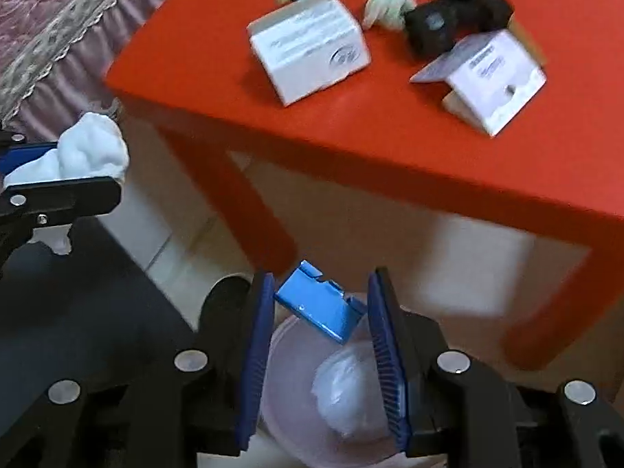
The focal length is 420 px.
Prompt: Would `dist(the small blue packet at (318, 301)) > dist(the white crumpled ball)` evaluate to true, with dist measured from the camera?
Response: no

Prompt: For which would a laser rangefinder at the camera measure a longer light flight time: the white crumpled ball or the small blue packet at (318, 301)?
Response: the white crumpled ball

